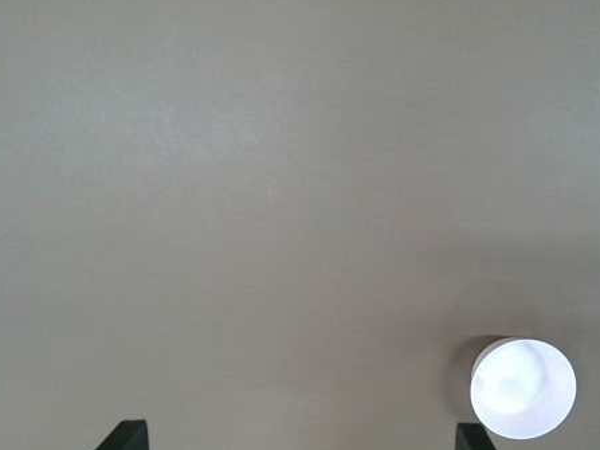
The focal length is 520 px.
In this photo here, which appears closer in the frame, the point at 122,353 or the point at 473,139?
the point at 473,139

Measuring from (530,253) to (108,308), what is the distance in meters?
0.51

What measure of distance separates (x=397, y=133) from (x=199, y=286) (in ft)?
0.96

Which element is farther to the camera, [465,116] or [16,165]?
[16,165]

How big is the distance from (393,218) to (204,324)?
26.0cm

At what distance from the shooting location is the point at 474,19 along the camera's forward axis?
576mm

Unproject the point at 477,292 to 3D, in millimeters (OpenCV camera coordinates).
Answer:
(209, 79, 598)

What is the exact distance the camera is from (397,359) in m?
0.61

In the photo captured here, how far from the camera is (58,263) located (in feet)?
2.11

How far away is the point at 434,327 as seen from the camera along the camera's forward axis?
606mm

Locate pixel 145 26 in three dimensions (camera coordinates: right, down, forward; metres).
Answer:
(-0.173, -0.223, 0.610)

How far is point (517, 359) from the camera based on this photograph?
1.938ft

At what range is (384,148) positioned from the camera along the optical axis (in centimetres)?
59.6

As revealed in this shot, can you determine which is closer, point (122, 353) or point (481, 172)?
point (481, 172)

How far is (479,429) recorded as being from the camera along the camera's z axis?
0.452 ft

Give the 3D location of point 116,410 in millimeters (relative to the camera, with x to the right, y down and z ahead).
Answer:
(-229, 232, 651)

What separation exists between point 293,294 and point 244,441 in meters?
0.20

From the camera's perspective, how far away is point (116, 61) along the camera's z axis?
2.021 feet

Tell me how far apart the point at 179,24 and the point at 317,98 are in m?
0.17

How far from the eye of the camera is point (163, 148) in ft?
2.03

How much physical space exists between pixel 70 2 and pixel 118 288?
1.081ft
